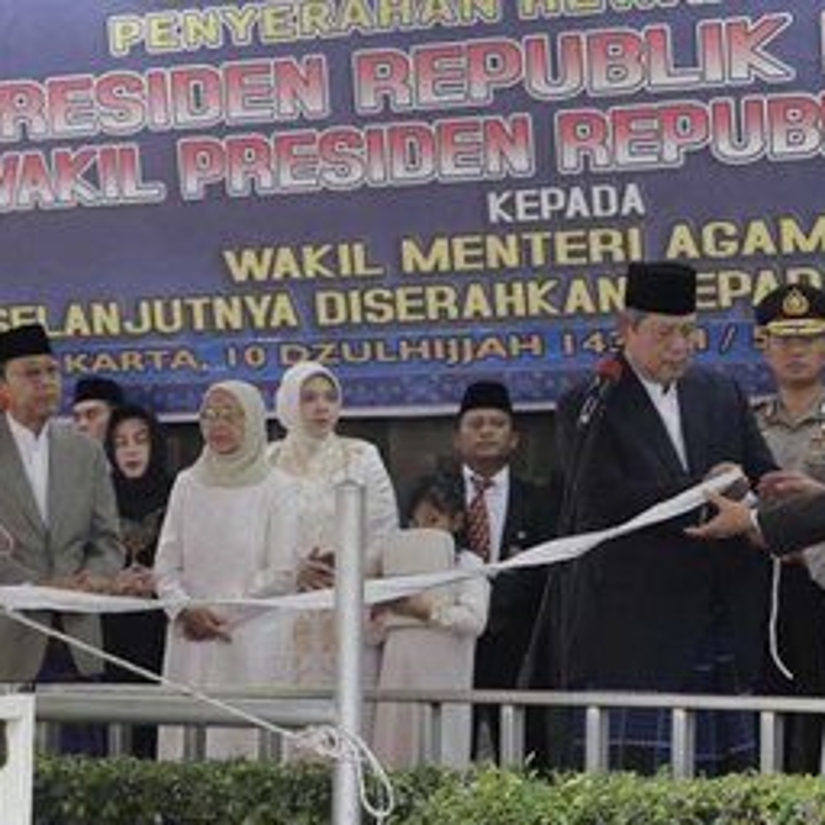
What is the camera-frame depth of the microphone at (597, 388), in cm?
750.0
